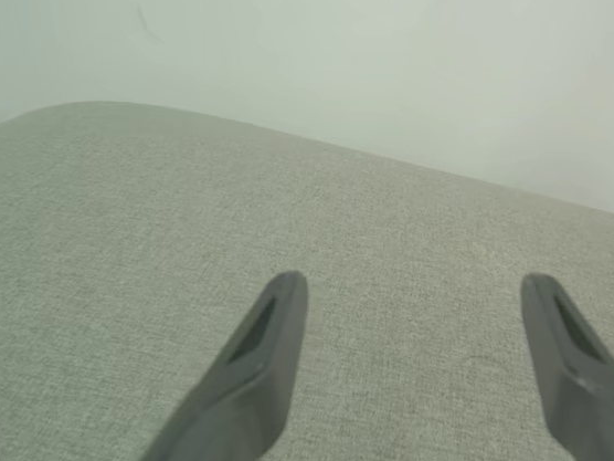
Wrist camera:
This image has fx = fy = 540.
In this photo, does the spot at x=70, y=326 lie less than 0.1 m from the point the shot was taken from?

no

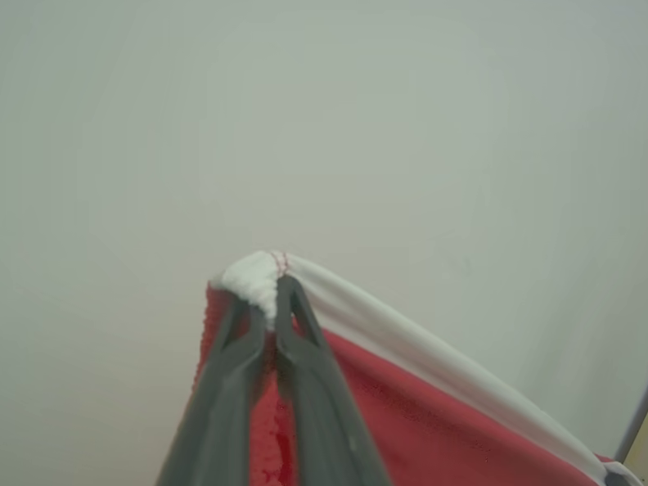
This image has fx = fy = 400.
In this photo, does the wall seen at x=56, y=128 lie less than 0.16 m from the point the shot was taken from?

no

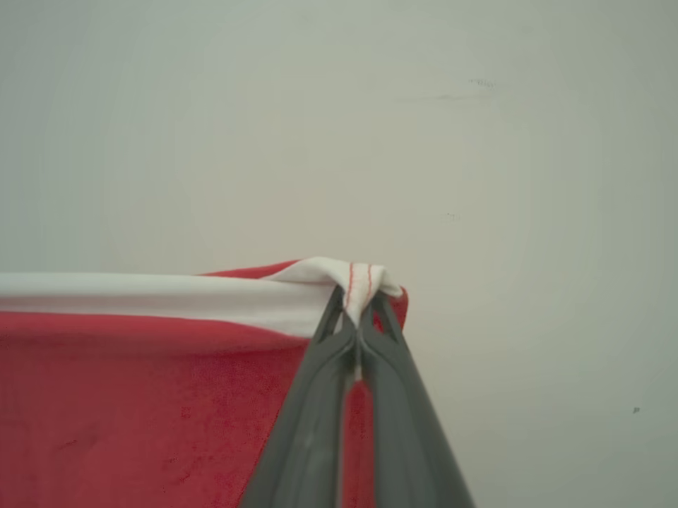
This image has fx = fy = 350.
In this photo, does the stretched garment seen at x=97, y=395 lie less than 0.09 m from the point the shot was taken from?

no

